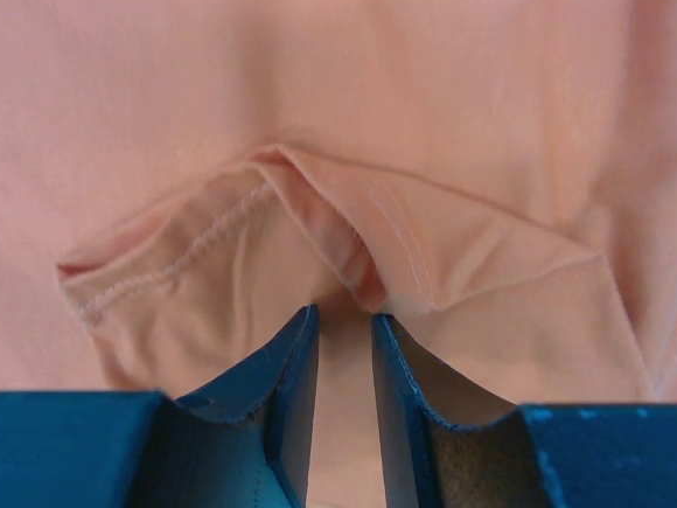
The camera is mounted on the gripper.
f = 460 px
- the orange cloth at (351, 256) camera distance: 144 millimetres
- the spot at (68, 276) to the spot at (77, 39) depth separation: 22 millimetres
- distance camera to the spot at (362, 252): 144 millimetres
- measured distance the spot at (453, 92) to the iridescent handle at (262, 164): not in view
